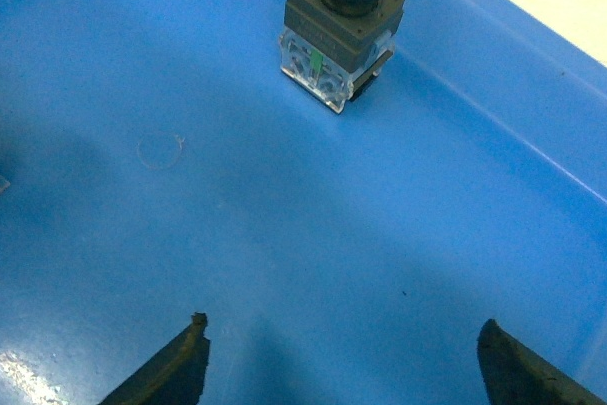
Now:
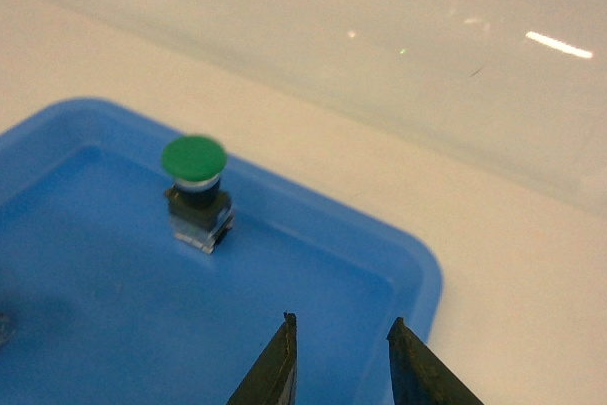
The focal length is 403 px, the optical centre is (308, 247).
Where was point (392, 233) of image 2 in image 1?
out of view
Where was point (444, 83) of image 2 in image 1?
out of view
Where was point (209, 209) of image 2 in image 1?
[366, 21]
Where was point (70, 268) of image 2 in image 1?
[109, 93]
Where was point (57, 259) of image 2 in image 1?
[90, 73]
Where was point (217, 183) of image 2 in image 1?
out of view
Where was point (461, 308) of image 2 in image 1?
out of view
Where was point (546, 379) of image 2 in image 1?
out of view
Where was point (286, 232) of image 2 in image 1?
[467, 103]
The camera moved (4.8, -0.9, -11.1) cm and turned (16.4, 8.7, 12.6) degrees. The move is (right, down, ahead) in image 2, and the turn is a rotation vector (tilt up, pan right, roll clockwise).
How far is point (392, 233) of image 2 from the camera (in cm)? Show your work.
In image 1: out of view, so can't triangulate
Estimated depth ≈ 28.2 cm
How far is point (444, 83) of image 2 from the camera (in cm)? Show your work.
In image 1: out of view, so can't triangulate
Estimated depth ≈ 38.7 cm
